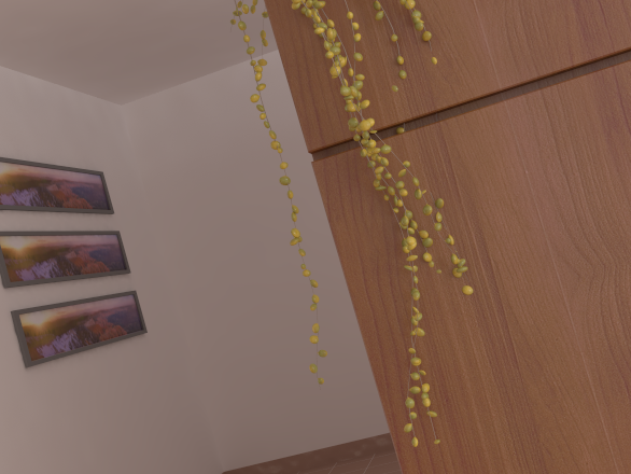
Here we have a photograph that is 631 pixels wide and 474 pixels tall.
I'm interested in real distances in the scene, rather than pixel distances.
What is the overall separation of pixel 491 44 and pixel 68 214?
4.09 meters

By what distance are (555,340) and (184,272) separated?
201 inches

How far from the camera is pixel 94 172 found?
17.2 feet

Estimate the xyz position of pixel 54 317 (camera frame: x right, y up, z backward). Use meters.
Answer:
(-1.20, -0.37, -4.30)

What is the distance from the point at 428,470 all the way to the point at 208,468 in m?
4.90

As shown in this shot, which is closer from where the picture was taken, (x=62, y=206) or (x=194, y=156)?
(x=62, y=206)

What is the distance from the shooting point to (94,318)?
186 inches

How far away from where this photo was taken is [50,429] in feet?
13.1

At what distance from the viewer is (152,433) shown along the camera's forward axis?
16.5 feet

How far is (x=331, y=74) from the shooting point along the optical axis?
98cm

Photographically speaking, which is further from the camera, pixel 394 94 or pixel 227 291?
pixel 227 291

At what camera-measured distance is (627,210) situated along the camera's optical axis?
0.93 meters

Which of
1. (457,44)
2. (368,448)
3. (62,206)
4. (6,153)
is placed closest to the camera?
(457,44)

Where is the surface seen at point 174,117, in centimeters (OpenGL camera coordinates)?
(-88, 75, -595)

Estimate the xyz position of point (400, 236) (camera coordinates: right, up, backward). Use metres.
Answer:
(0.08, 0.00, -0.97)

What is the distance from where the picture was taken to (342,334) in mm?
5765

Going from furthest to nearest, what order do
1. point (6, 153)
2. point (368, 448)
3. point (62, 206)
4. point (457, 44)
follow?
1. point (368, 448)
2. point (62, 206)
3. point (6, 153)
4. point (457, 44)

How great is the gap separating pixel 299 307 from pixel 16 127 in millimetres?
2106

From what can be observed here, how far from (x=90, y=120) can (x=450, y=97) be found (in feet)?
15.6

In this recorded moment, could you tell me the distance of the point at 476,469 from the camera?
0.96 metres

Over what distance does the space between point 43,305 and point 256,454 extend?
2105 mm

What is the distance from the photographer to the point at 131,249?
5491 millimetres

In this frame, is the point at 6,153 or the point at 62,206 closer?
the point at 6,153
